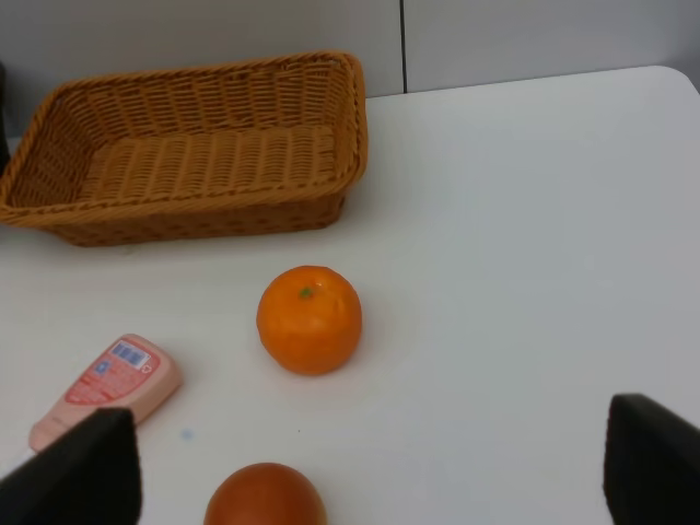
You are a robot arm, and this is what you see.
What's the range from the camera to the spot seen at <103, 388>? Use cm. Tell me briefly. Maybe 42.3 cm.
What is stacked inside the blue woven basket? The basket is brown and empty.
How far apart are the red-orange fruit seen at <267, 500> and the spot seen at <103, 388> in real space, point to point? Use cm. Answer in a sentence. It's about 15.5 cm.
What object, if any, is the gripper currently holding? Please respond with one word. Nothing
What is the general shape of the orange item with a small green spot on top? Round, roughly spherical
Which has the lower depth value, the tan basket seen at <193, 214> or the red-orange fruit seen at <267, 500>? Answer in a sentence. The red-orange fruit is nearer the lens.
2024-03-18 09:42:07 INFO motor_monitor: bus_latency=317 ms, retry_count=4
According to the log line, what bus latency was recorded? The recorded bus latency was 317 ms.
